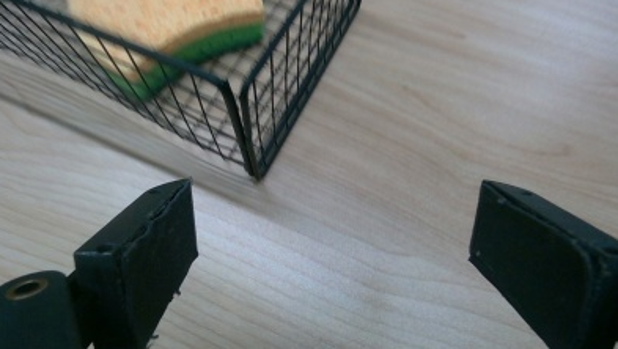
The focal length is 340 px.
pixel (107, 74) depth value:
0.187 m
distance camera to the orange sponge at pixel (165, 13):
0.183 m
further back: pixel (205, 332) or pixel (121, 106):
Pixel (121, 106)
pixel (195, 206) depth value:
0.172 m
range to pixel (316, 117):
0.196 m
